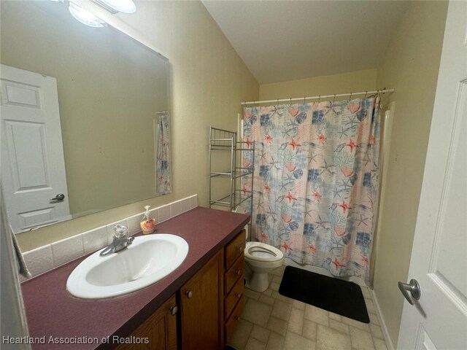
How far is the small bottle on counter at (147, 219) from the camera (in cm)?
104.3
